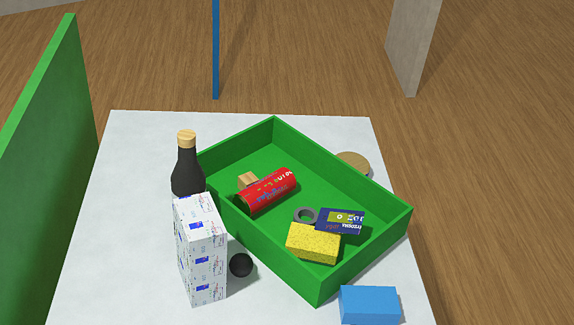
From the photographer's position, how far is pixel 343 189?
1.12m

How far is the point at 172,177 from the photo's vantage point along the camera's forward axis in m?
0.91

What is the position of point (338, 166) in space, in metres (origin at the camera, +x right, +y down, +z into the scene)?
(0.105, 0.008, 1.106)

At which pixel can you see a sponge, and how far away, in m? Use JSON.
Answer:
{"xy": [313, 244], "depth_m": 0.968}

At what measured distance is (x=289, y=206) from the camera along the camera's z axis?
108.6cm

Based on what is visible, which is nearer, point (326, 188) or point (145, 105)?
point (326, 188)

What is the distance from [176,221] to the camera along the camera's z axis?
85.8 centimetres

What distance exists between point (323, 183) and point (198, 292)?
0.39 m

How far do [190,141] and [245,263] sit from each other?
230 millimetres

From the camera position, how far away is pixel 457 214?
7.974 feet

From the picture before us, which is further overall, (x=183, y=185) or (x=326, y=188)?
(x=326, y=188)

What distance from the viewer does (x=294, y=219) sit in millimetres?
1037

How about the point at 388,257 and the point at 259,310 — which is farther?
the point at 388,257

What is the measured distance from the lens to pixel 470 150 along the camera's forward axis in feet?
9.22

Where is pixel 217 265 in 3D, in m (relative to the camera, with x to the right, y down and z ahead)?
(-0.109, 0.162, 0.842)

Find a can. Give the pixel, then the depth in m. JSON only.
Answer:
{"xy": [265, 191], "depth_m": 1.042}

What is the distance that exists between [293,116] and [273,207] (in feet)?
1.08

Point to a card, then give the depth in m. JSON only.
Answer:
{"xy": [340, 221], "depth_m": 0.996}

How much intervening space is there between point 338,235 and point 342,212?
1.80 inches

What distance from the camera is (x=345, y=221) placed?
993mm
